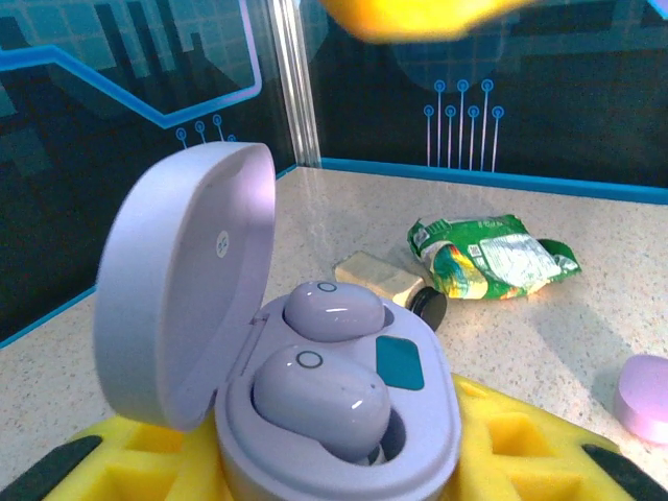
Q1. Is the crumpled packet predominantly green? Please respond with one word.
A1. Yes

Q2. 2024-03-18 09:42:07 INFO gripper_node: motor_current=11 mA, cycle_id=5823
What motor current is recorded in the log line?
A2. The recorded motor current is 11 mA.

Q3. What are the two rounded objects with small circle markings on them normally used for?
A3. They are earbuds, which are normally used for listening to audio.

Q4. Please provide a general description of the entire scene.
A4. The photo shows a pale, speckled surface bordered by dark panels decorated with blue circuit-like lines. An open lavender case holding a pair of earbuds is in the foreground, near yellow gripper parts. Behind it lie a crumpled green packet and a small pale object with a black round end, while a light purple object sits at the right edge.

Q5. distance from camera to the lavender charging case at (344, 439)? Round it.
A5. 6 centimetres.

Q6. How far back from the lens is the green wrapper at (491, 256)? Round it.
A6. 40 centimetres.

